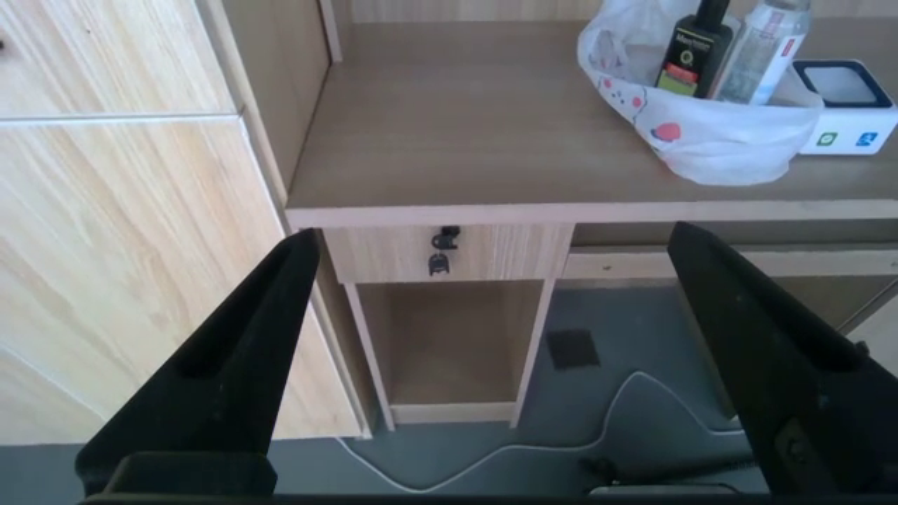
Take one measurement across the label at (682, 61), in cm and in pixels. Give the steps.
Physical size ≈ 4.5 cm
Endpoints: (667, 57), (702, 68)
Size in pixels = √((702 - 667)² + (68 - 57)²) = 37 px
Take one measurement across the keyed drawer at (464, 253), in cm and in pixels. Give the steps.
Physical size ≈ 29.2 cm
Endpoints: (332, 256), (567, 251)
Size in pixels = √((567 - 332)² + (256 - 251)²) = 235 px
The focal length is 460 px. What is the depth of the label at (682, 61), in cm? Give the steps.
Depth = focal length × physical size / size in pixels = 460 × 4.5 / 37 = 55.9 cm
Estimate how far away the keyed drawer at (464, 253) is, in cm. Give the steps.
Depth = focal length × physical size / size in pixels = 460 × 29.2 / 235 = 57.2 cm
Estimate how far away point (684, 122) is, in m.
0.48
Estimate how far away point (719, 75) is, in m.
0.58
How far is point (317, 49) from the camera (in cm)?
61.6
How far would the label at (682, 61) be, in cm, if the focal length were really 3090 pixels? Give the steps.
Depth = focal length × physical size / size in pixels = 3090 × 4.5 / 37 = 375.8 cm
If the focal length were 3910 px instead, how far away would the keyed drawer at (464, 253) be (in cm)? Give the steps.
Depth = focal length × physical size / size in pixels = 3910 × 29.2 / 235 = 485.8 cm
